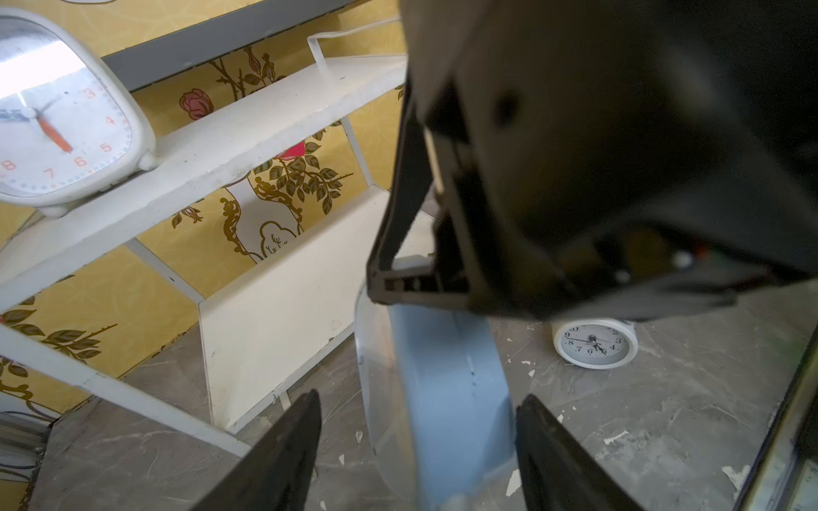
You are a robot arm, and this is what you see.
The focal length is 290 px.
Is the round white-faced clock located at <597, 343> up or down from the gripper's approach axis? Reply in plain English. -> Shift down.
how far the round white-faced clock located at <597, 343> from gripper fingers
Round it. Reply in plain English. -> Roughly 12 inches.
